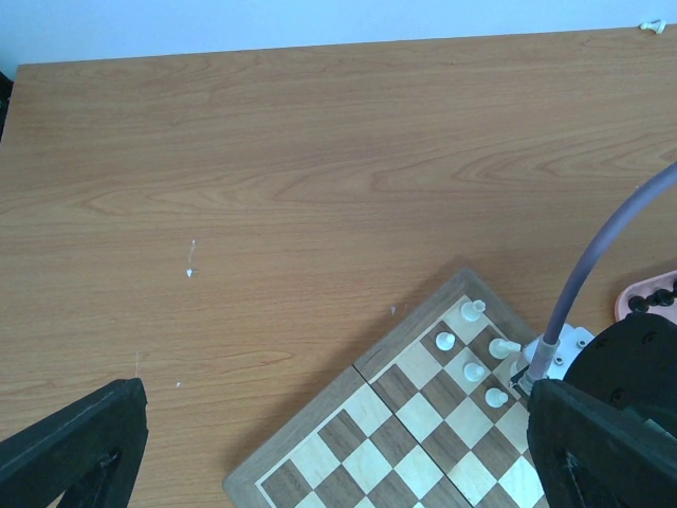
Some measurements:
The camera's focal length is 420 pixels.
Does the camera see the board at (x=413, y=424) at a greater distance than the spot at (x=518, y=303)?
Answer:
no
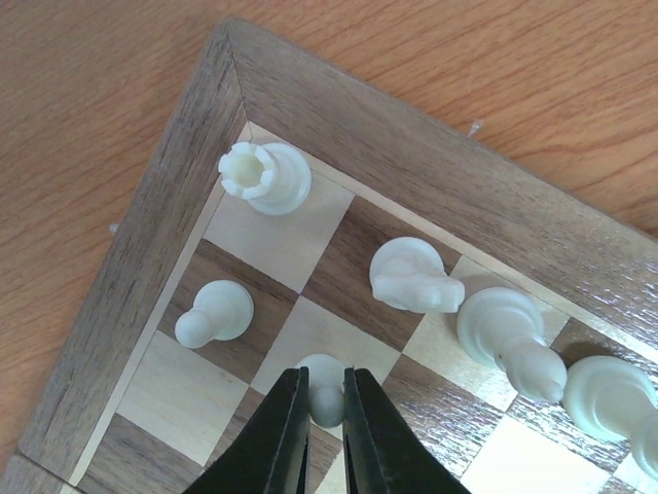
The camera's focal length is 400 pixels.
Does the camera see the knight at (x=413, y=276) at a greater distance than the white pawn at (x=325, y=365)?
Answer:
no
